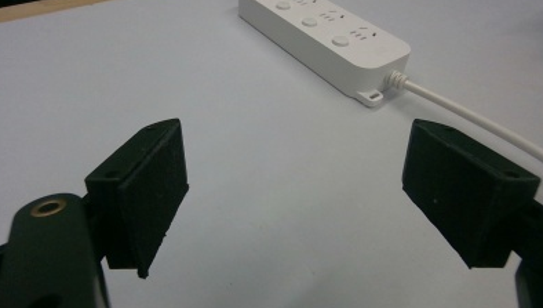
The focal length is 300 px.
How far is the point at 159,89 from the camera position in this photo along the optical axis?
0.26 metres

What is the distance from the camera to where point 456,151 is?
8.1 centimetres

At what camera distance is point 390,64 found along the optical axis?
0.24 metres

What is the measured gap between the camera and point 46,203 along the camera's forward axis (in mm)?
69

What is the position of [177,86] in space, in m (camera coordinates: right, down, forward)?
(-0.084, -0.060, 0.264)

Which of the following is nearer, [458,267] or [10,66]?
[458,267]

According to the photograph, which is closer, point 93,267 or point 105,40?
point 93,267

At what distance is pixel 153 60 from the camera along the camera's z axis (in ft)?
0.95

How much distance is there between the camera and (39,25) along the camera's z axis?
0.33 m

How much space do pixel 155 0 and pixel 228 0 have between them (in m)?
0.09

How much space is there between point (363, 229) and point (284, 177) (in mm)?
59

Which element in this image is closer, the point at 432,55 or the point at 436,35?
the point at 432,55

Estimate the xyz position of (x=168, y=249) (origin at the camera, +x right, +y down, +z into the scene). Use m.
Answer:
(-0.056, 0.052, 0.164)

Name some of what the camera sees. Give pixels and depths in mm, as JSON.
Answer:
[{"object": "strip", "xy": [323, 32], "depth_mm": 272}]

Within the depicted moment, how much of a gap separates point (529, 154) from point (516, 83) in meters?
0.12

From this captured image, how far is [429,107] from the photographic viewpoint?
0.25m

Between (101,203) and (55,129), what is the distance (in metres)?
0.20

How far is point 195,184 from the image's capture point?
0.19 metres
